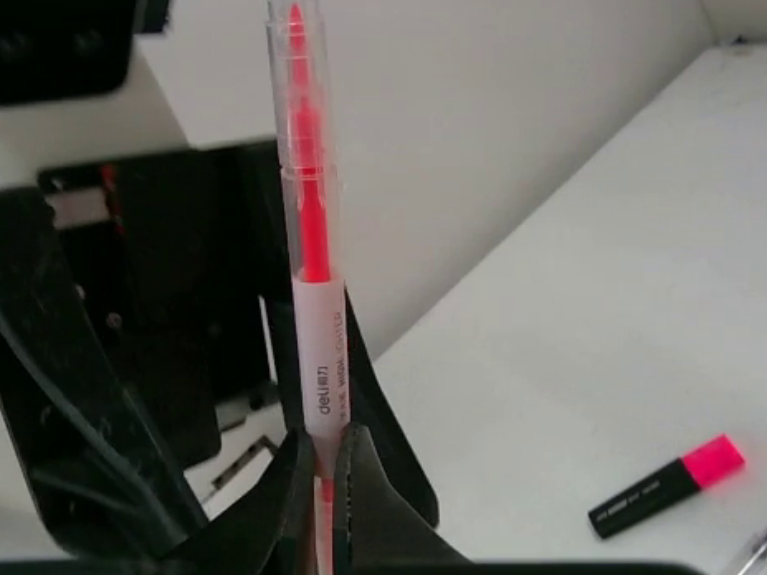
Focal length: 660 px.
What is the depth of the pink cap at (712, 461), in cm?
40.9
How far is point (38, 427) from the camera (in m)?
0.178
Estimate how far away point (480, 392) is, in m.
0.623
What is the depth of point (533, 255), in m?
0.711
